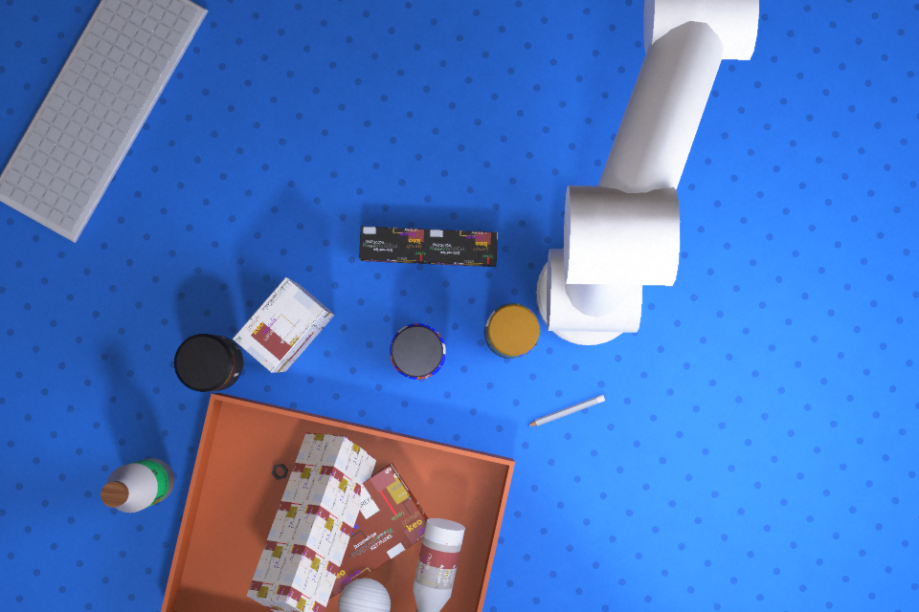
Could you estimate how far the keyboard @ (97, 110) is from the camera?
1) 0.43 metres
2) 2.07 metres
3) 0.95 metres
2
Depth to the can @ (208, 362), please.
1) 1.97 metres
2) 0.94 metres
1
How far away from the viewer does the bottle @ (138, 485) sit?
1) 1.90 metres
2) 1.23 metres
1
